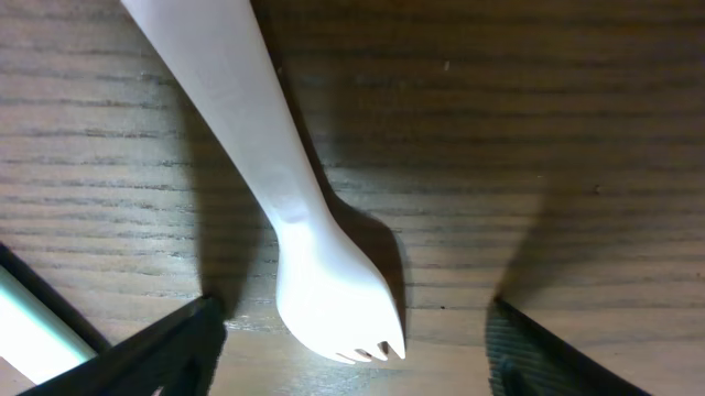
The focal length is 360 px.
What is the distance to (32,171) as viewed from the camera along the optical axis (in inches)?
2.83

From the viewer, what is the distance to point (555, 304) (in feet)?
0.307

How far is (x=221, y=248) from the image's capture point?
8.4 centimetres

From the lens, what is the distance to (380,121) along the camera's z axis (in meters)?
0.065

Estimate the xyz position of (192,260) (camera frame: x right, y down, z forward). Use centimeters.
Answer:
(-3.8, 1.5, 8.6)

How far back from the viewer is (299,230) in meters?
0.073

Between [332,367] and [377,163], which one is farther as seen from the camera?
[332,367]

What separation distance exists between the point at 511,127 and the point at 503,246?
0.099 feet

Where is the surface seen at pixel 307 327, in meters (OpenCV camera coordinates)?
(-0.010, 0.031, 0.084)

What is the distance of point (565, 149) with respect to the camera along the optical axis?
0.222 ft

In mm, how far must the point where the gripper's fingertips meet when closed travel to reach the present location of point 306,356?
25

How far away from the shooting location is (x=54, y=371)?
10.6 cm

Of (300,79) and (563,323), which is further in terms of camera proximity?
(563,323)

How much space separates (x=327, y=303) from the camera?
8.0 centimetres

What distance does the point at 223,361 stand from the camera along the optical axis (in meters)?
0.112

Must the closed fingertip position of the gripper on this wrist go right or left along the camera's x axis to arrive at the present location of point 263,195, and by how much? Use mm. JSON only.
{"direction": "left", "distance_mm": 17}

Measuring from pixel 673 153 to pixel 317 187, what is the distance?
0.069 metres

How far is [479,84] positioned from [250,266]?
0.065 metres

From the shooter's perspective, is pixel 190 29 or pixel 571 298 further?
pixel 571 298

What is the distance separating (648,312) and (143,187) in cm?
13.0

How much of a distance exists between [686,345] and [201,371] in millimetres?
135

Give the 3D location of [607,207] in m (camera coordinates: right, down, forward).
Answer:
(0.055, 0.002, 0.075)

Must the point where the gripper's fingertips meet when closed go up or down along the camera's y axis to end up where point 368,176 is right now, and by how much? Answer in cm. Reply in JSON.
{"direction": "up", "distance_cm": 3.9}

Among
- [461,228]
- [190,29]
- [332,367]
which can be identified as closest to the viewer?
[190,29]

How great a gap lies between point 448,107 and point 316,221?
0.033 meters

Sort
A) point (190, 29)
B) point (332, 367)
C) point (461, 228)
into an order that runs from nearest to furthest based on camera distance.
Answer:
point (190, 29) < point (461, 228) < point (332, 367)

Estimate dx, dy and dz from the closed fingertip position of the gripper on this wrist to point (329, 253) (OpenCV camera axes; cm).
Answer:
(-0.4, -2.3, -2.0)
